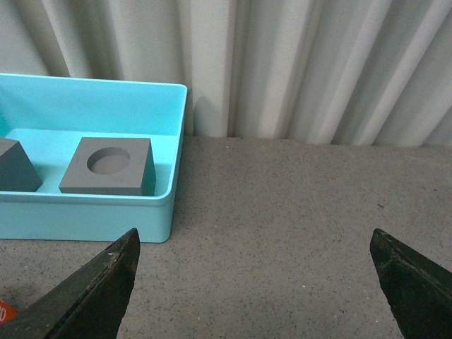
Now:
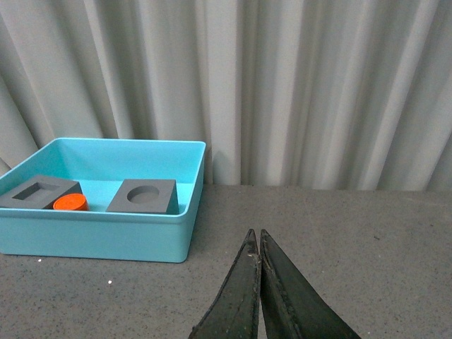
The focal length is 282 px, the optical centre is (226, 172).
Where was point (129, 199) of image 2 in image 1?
[90, 167]
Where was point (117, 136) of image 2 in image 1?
[68, 72]
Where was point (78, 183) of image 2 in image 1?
[17, 142]
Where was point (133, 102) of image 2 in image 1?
[87, 26]
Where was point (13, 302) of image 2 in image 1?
out of view
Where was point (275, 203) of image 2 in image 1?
[269, 161]
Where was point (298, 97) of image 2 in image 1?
[306, 31]
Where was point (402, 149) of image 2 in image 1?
[412, 100]
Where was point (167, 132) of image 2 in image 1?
[136, 69]
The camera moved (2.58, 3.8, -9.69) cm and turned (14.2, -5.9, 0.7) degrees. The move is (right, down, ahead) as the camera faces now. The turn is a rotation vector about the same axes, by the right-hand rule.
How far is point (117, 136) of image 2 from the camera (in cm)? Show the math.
Same point in image 1: (68, 72)
Lens distortion: small
With the camera's turn undone = (68, 72) rotated by (-14.2, 5.9, -0.7) degrees = (110, 150)
Shift in y = 150 - 136 = 14 px
Pixels from centre = 150 - 172 = -22 px
Depth = (focal length * move down - pixels from centre * move ahead) / shift = (282 * 3.8 - (-22) * (-9.69)) / 14 = (1071.6 - 213.18) / 14 = 858.42 / 14 = 61.3 cm
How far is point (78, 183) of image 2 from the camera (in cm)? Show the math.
Same point in image 1: (17, 142)
Lens distortion: small
With the camera's turn undone = (17, 142) rotated by (-14.2, 5.9, -0.7) degrees = (58, 214)
Shift in y = 214 - 183 = 31 px
Pixels from centre = 214 - 172 = 42 px
Depth = (focal length * move down - pixels from centre * move ahead) / shift = (282 * 3.8 - 42 * (-9.69)) / 31 = (1071.6 - (-406.98)) / 31 = 1478.58 / 31 = 47.7 cm
